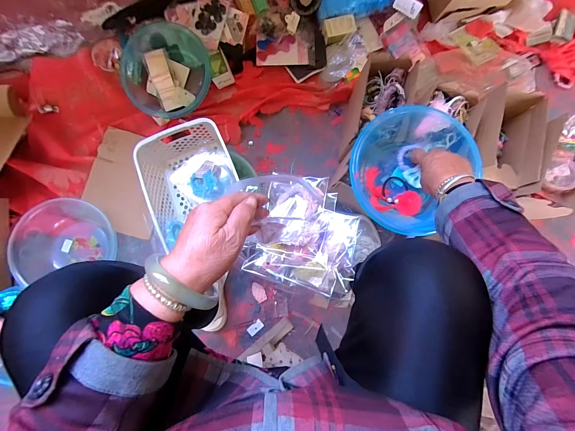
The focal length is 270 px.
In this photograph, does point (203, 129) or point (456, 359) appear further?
point (203, 129)

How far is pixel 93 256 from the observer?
0.71 meters

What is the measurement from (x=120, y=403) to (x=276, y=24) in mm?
824

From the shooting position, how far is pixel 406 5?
71.0 centimetres

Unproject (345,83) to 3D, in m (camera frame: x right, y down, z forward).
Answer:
(0.157, -0.358, 0.732)

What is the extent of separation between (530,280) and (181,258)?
1.077 feet

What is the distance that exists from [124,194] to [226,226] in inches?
24.60

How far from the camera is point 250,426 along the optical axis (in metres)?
0.20

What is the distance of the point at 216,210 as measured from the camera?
0.820 feet

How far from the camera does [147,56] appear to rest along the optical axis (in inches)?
26.84

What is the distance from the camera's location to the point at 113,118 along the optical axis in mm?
741

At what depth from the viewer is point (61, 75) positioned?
73.1 cm

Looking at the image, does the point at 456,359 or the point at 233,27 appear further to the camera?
the point at 233,27

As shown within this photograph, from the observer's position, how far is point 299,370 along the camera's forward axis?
11.93 inches

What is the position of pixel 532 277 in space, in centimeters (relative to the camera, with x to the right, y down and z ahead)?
(23.7, 6.0, 26.1)

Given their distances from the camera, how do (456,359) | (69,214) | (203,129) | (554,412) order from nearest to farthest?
(554,412) < (456,359) < (203,129) < (69,214)

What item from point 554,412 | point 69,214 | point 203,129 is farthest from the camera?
point 69,214

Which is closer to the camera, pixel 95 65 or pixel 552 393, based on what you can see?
pixel 552 393

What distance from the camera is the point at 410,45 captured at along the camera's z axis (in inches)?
28.74

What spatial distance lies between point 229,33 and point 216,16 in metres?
0.04

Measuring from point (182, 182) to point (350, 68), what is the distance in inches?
21.07

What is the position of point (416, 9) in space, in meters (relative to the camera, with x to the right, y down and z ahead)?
(0.339, -0.540, 0.707)

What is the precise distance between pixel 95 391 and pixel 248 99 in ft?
2.29
